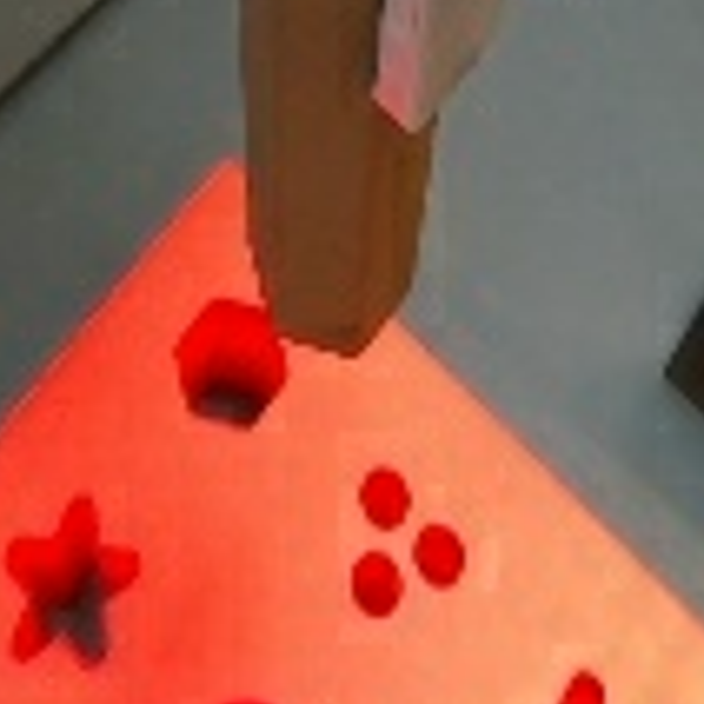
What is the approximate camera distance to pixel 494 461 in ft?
1.077

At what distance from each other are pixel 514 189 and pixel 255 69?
28.4 centimetres

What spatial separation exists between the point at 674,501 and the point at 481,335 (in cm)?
8.0

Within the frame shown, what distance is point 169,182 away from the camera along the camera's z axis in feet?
1.335

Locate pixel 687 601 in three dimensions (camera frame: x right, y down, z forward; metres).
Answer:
(0.113, 0.062, 0.374)

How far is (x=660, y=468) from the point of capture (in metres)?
0.391

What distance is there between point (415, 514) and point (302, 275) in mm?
148

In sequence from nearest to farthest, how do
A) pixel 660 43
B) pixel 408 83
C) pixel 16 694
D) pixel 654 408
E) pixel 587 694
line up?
pixel 408 83 < pixel 16 694 < pixel 587 694 < pixel 654 408 < pixel 660 43

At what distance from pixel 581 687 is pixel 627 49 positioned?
0.757 feet

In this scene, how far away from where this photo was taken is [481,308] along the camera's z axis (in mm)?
405

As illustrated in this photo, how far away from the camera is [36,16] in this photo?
0.409 m

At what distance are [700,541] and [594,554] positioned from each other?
79 millimetres

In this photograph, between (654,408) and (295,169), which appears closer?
(295,169)

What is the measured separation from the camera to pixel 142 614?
0.299m

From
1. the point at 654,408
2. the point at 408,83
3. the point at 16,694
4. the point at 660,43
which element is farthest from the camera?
the point at 660,43

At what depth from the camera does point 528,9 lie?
0.462 m

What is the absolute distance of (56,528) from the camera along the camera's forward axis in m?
0.305

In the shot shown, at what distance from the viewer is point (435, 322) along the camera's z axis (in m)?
0.400

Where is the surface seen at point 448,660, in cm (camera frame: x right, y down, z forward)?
(2.6, 6.4, 30.6)

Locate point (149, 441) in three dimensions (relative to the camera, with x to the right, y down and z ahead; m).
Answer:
(-0.062, 0.020, 0.317)

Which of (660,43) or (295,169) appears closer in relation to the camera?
(295,169)

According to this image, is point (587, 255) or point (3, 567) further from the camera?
point (587, 255)
